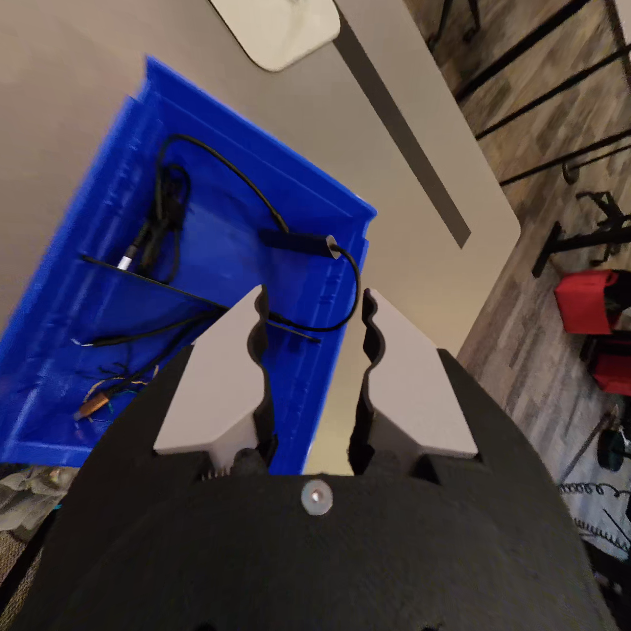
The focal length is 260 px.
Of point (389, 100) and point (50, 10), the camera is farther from point (389, 100).
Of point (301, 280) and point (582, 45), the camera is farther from point (582, 45).
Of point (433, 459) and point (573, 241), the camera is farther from point (573, 241).
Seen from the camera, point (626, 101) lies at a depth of 286.8 centimeters.
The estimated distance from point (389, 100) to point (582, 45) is 364.7 centimeters.
